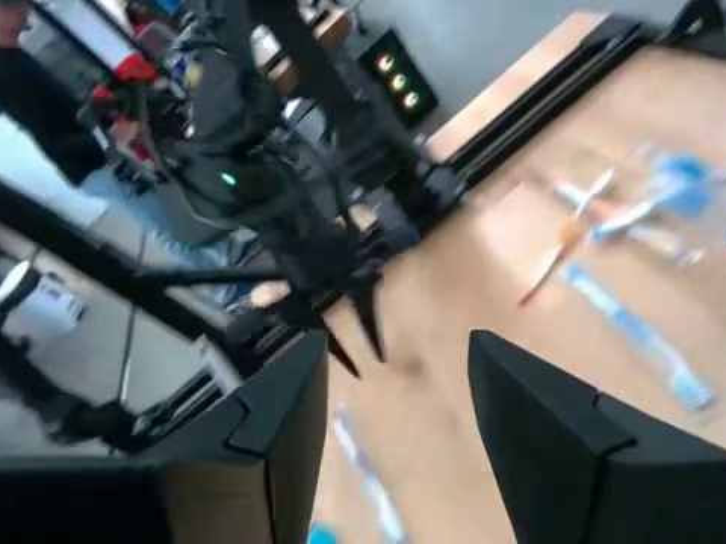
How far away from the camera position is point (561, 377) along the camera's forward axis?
81 millimetres

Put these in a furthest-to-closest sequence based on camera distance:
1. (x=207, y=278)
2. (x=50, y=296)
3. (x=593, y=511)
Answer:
(x=50, y=296) > (x=207, y=278) > (x=593, y=511)

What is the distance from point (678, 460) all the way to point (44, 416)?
858 mm

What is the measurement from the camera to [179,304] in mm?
677

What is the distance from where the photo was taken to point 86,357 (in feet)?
12.044

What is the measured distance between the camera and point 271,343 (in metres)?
0.762

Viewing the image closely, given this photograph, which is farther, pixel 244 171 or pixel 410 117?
pixel 410 117

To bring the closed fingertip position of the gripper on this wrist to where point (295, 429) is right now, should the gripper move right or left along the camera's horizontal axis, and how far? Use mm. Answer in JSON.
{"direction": "left", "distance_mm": 19}

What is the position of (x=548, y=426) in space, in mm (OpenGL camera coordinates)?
(27, -23, -72)

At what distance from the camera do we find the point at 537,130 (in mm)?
681

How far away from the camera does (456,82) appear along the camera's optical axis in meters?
2.661

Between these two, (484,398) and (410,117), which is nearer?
(484,398)

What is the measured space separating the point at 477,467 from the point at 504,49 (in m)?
2.582

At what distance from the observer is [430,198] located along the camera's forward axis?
2.289 feet

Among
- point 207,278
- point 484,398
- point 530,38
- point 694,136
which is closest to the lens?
point 484,398

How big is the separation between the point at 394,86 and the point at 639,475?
8.700 ft

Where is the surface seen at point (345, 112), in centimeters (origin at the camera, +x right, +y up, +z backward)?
(-2.2, 19.8, -60.5)

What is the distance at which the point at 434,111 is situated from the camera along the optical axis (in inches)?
104.45

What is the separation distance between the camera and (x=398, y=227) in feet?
2.322

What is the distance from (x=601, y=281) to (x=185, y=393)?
65.9 cm

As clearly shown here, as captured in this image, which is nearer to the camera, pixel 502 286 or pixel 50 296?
pixel 502 286

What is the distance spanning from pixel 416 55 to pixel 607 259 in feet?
10.065

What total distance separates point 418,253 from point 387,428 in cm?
25.2

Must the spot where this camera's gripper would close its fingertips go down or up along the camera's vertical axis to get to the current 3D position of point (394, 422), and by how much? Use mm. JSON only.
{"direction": "down", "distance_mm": 150}

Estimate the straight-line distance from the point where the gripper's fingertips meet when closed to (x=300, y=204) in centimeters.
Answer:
29.9

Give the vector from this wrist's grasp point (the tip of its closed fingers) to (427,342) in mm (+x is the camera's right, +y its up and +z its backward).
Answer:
(67, -66, -477)

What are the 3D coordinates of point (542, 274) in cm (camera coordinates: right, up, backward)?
(19.5, -0.2, -53.6)
